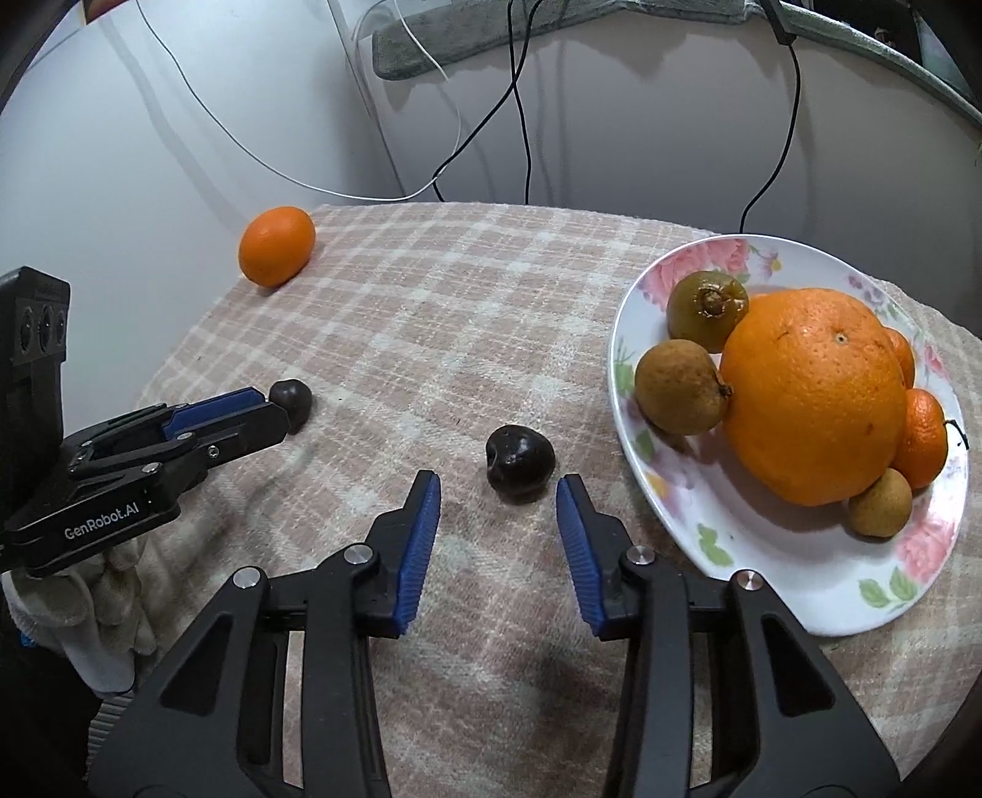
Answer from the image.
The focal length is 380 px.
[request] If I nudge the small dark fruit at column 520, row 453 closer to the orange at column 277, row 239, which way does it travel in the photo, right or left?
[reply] Left
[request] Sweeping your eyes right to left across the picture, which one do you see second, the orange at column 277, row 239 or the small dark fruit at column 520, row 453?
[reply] The orange
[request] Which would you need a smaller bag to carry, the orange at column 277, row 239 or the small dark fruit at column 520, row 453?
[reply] The small dark fruit
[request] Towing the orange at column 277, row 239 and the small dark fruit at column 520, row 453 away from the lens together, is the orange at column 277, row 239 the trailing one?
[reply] No
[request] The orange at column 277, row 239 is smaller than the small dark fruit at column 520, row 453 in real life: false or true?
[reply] False
